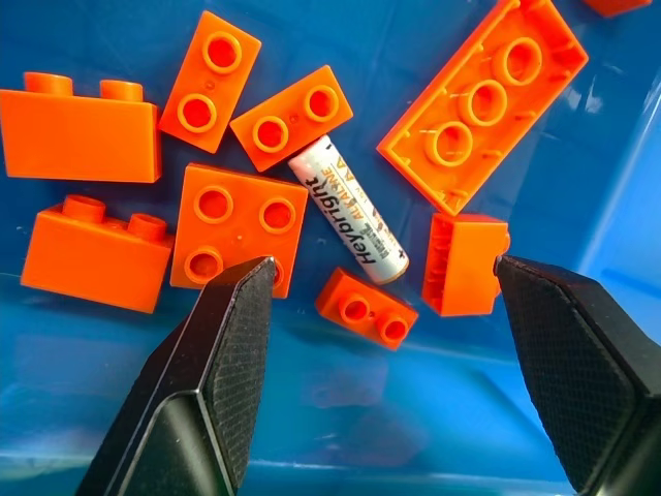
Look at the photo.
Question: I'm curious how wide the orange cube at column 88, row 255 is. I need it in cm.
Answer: About 2.1 centimetres

